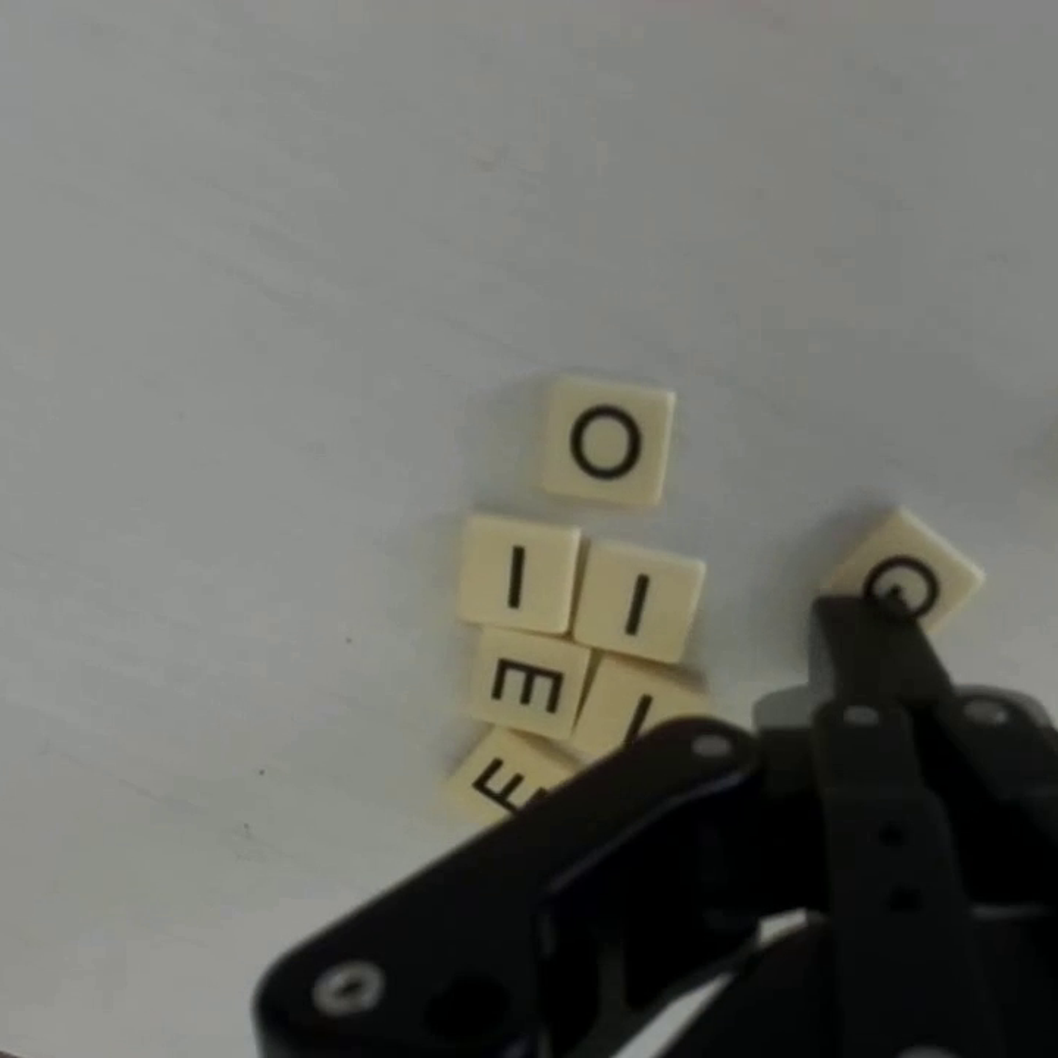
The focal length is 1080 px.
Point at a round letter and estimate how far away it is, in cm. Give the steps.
Location: (916, 575)
Endpoints: (856, 544), (946, 617)
Size in pixels = √((946 − 856)² + (617 − 544)²) = 116 px
Physical size ≈ 1.9 cm
Depth = focal length × physical size / size in pixels = 1080 × 1.9 / 116 = 17.7 cm
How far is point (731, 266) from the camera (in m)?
0.154
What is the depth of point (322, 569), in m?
0.176
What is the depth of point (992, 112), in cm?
14.4
